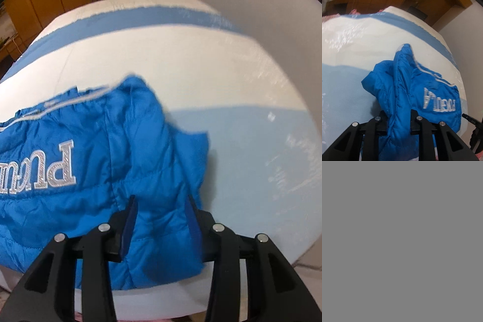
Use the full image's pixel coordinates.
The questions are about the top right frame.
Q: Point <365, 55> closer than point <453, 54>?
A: yep
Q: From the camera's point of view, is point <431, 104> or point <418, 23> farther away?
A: point <418, 23>
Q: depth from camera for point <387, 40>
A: 27.6 cm
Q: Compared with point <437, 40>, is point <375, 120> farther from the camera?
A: nope
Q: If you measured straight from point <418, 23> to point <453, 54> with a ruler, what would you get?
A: 103.0 cm
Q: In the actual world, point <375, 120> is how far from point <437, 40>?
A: 92.5 cm
